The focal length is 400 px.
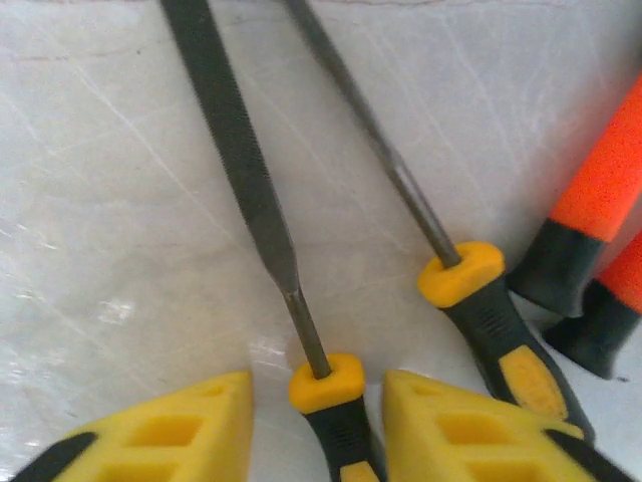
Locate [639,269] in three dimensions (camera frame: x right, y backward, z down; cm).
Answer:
(6.7, -8.1, 0.6)

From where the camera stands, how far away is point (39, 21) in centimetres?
6.2

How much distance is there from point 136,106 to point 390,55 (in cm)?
4.6

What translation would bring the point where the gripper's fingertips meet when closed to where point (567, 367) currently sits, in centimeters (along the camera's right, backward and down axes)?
(6.5, -0.9, -0.3)

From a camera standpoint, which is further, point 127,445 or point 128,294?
point 128,294

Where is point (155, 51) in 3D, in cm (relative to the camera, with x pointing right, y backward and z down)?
(-2.7, -6.6, -3.2)

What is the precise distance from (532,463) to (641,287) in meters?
0.05

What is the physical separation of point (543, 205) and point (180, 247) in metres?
0.08

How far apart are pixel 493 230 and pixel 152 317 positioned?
2.96 inches

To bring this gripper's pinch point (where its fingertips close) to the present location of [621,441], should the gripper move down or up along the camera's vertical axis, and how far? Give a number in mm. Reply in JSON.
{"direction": "down", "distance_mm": 23}

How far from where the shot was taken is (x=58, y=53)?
6.4 centimetres

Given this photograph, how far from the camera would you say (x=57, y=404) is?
88 mm

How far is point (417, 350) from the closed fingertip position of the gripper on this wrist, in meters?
0.03

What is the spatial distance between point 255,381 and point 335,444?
0.88 inches

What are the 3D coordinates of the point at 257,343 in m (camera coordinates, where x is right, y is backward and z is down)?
(-0.013, -0.088, 0.023)

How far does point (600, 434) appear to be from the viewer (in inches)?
4.44

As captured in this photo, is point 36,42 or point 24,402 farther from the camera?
point 24,402

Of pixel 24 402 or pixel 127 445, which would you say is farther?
pixel 24 402

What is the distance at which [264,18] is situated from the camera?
66 mm

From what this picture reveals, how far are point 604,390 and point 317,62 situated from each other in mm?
113

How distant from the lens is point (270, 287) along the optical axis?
84 millimetres

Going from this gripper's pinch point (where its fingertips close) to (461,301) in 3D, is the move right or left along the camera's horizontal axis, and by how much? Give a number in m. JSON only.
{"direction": "right", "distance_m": 0.028}

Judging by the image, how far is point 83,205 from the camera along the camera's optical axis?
0.07 metres

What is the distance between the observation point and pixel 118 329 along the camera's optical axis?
83 millimetres

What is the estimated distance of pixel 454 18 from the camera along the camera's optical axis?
0.07 meters
